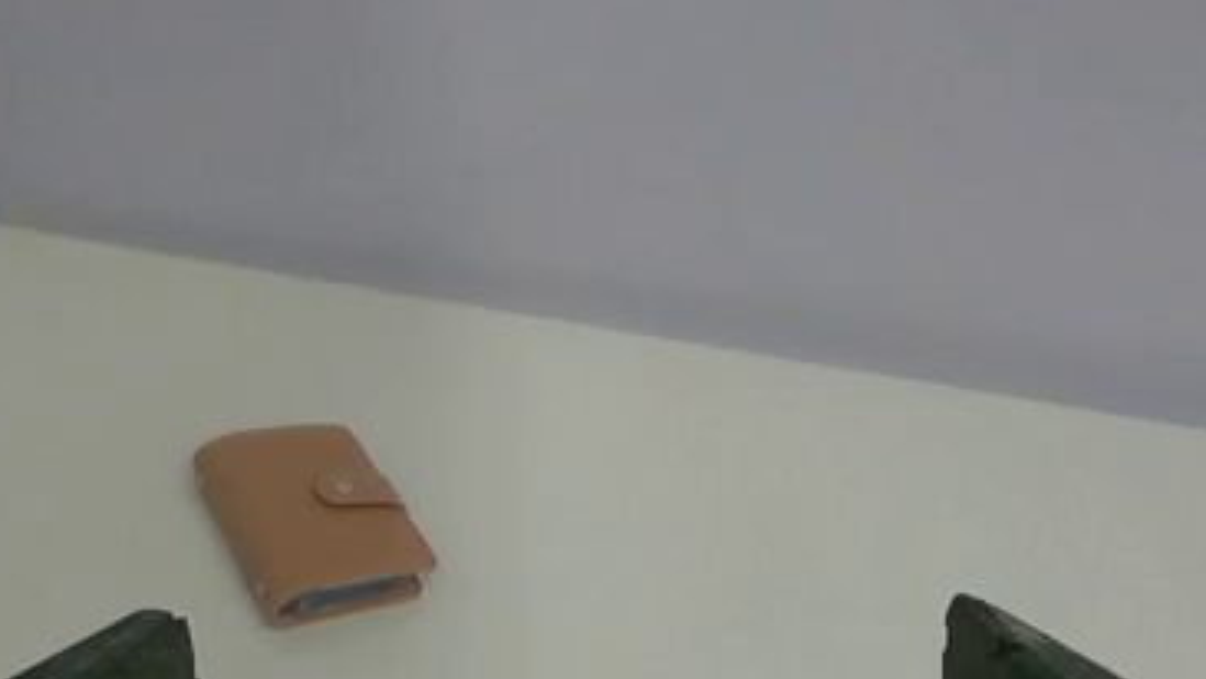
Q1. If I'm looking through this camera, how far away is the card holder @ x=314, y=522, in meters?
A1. 0.562

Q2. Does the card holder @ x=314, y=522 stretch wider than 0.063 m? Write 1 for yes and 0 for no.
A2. 1

